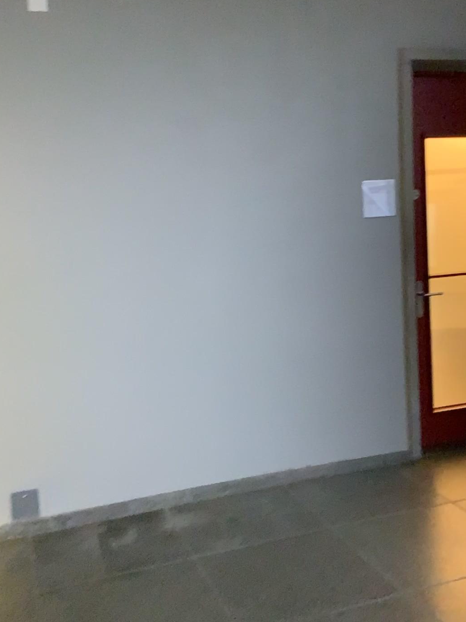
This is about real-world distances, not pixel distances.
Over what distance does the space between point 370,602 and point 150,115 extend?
253cm

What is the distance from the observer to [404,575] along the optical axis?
298 cm

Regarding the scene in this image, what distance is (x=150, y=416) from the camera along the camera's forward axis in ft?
12.7

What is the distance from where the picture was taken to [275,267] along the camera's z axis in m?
4.02

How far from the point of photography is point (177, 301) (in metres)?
3.86

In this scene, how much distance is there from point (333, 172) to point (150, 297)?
127 centimetres

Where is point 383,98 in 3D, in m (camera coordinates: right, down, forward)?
(0.88, -1.25, 4.12)

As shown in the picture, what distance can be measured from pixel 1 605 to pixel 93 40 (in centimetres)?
263

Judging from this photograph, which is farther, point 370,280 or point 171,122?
point 370,280

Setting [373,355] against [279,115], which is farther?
[373,355]

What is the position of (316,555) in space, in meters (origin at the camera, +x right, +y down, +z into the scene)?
(0.37, 1.09, 3.21)

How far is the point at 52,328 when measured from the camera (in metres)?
3.67

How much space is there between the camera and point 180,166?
12.4 feet

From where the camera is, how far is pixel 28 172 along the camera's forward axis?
11.7 ft

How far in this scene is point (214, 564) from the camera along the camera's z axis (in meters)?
3.19

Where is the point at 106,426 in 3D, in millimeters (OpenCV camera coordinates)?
(-664, 606, 3808)

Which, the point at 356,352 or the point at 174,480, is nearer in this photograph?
the point at 174,480

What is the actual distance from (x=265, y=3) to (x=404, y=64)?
911mm

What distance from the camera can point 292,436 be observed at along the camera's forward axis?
4.16 m

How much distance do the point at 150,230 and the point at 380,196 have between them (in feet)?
4.55

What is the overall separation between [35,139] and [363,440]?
8.26 ft
